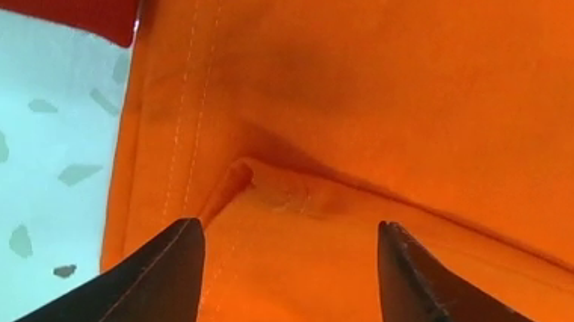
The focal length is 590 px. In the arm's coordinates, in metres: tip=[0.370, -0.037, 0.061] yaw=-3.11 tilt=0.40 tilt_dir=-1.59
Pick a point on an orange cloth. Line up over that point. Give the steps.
Orange cloth: at (473, 8)
Where the gripper would land: (291, 148)
Error right in the image ≈ 0.054 m
Error up in the image ≈ 0.045 m
Image right, in the arm's axes = (cos(yaw), sin(yaw)) = (cos(-3.11), sin(-3.11)) = (-1.000, -0.032)
Image up, in the arm's axes = (-sin(yaw), cos(yaw)) = (0.032, -1.000)
Move = error right · image right + error up · image up = 0.054 · (-1.000, -0.032) + 0.045 · (0.032, -1.000) = (-0.053, -0.047) m
New position = tip + move = (0.370, -0.037) + (-0.053, -0.047) = (0.317, -0.084) m
Length of the move = √((-0.053)² + (-0.047)²) = 0.071 m
Lined up to begin with (within 0.02 m)? 0.071 ≥ 0.02, so no
